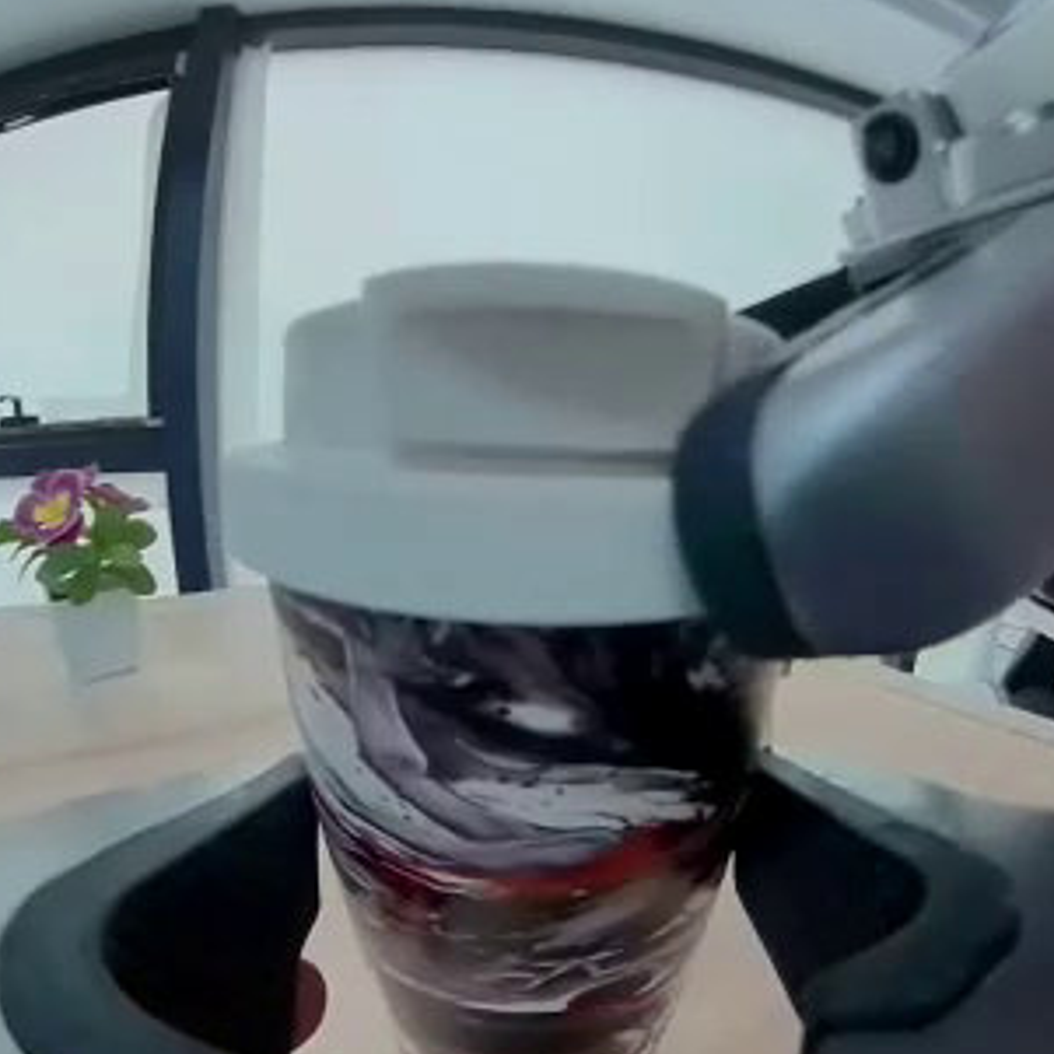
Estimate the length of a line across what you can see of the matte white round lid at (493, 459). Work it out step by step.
Actual size ≈ 3.8 cm
Edge pixels: (474, 618), (518, 267)
Apparent size = √((518 - 474)² + (618 - 267)²) = 354 px
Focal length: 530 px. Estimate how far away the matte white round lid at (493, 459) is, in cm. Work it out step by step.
Depth = focal length · actual size / apparent size = 530 · 3.8 / 354 = 5.7 cm
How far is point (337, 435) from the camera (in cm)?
6.2
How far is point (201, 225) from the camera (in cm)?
81.5
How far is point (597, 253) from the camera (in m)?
1.002
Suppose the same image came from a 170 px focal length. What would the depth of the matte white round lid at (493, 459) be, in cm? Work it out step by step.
Depth = focal length · actual size / apparent size = 170 · 3.8 / 354 = 1.8 cm
